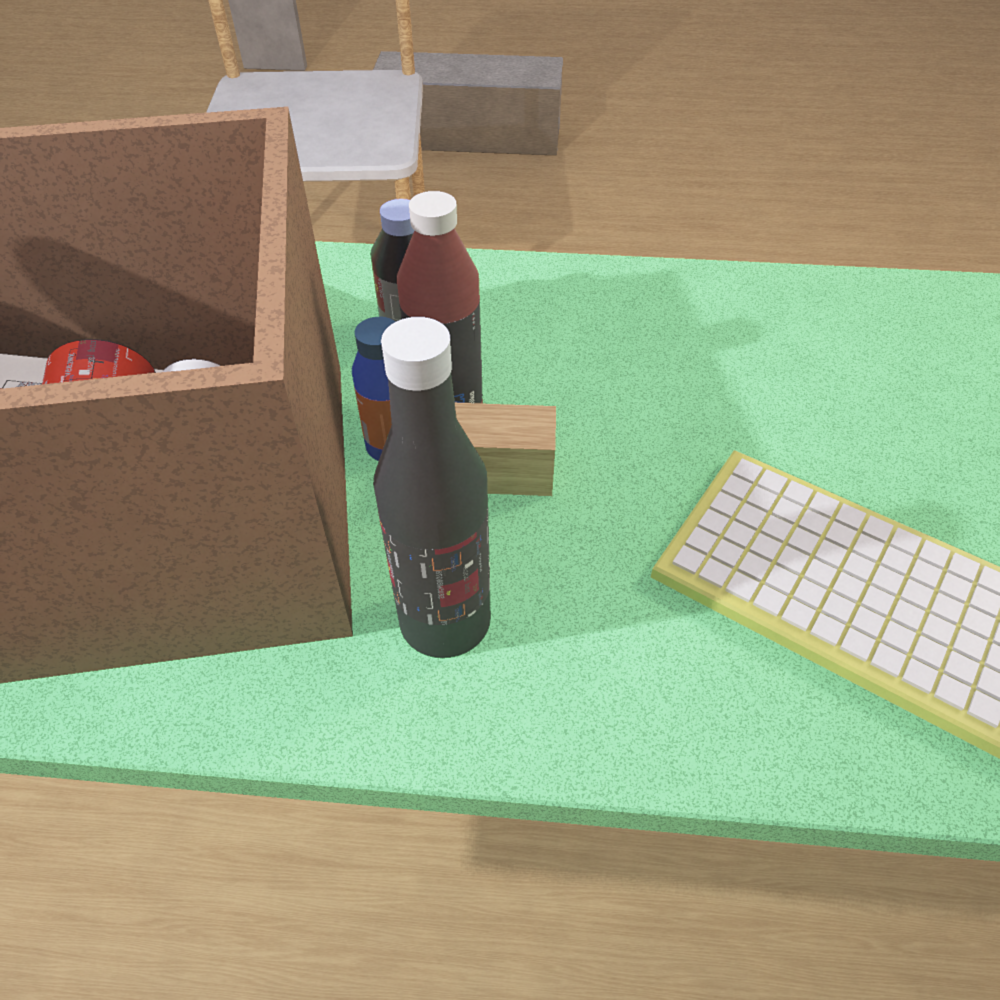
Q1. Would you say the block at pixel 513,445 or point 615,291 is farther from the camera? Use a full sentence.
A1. Between the block at pixel 513,445 and point 615,291, the one lying at greater depth is point 615,291.

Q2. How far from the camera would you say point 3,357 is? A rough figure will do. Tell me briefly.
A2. Point 3,357 appears at a camera distance of 59 cm.

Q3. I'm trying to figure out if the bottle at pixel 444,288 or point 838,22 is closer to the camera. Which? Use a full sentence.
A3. Looking at the bottle at pixel 444,288 and point 838,22, the camera sits closer to the bottle at pixel 444,288.

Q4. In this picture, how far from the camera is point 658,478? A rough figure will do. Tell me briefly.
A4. Looking through the camera, point 658,478 is about 62 cm away.

